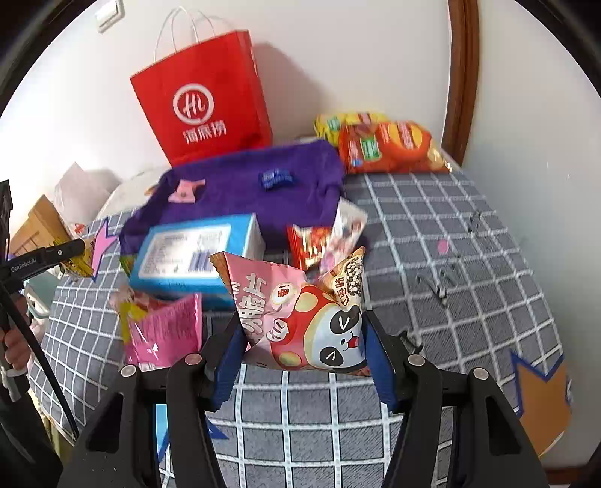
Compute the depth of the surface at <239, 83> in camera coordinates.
11.9 in
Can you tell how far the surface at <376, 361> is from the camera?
3.3 in
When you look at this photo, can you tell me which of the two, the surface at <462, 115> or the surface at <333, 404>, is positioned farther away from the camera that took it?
the surface at <462, 115>
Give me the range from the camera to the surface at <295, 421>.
6.3 in
